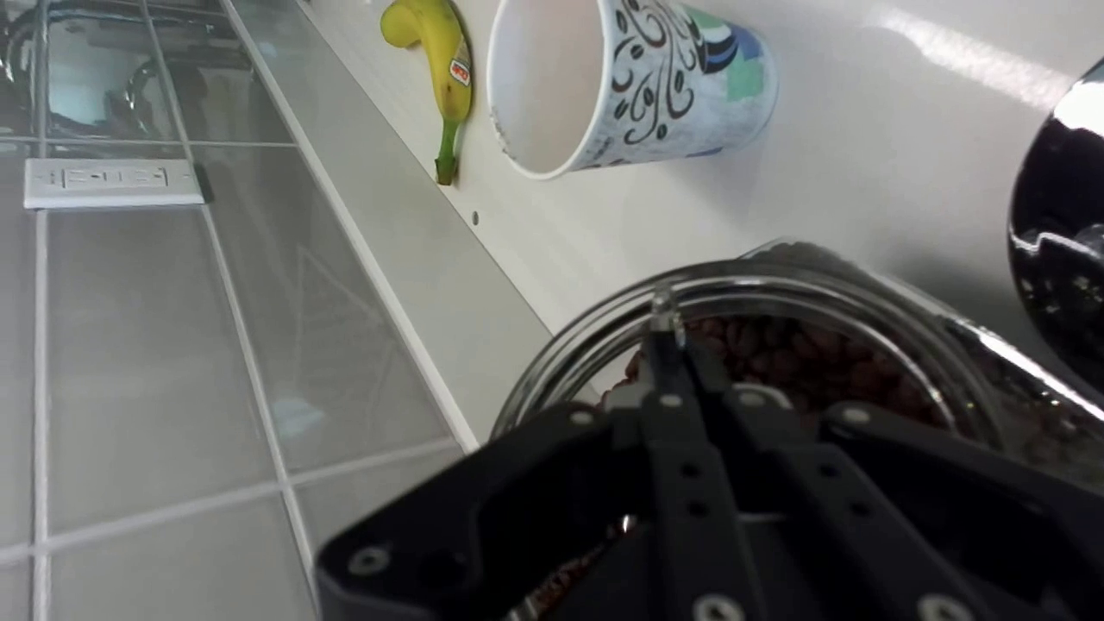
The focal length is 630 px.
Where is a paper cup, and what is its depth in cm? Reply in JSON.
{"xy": [630, 80], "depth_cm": 23.4}
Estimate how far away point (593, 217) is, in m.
0.423
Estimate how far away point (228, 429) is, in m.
0.357
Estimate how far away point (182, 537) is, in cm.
30.4
